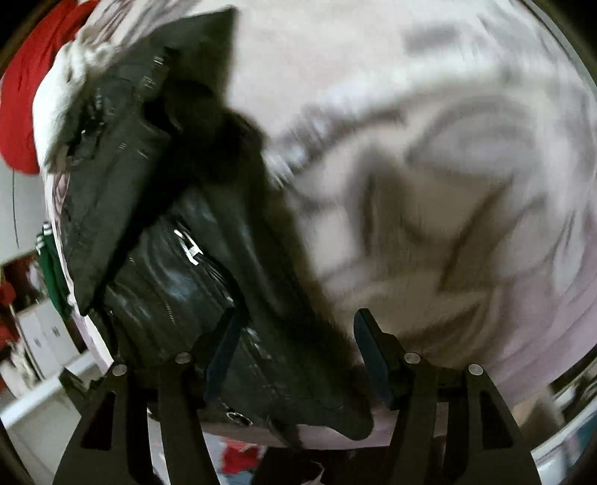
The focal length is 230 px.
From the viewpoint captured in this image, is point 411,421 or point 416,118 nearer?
point 411,421

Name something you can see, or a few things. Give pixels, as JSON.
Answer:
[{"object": "jacket", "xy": [168, 261]}, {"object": "red garment", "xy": [22, 93]}]

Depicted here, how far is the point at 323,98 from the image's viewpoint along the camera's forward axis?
105 mm

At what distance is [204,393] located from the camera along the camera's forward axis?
6.3 cm

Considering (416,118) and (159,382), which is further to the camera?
(416,118)

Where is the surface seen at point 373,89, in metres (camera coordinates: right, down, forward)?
(0.041, -0.087, 0.095)

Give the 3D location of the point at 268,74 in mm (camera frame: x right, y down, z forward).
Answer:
(-17, -109, 110)

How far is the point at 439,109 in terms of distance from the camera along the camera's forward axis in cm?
8.6

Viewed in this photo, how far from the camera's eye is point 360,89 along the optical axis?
3.84 inches

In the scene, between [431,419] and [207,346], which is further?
[207,346]

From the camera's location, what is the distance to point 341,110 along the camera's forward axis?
0.104 metres

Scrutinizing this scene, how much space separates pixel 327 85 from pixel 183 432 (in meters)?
0.159

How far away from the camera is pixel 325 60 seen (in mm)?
98

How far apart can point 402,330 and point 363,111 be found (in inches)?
4.94

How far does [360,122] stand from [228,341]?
0.127m

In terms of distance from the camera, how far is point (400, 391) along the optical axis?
6.2 cm

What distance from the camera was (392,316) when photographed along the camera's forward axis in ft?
0.403

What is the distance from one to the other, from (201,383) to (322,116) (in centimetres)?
13.5
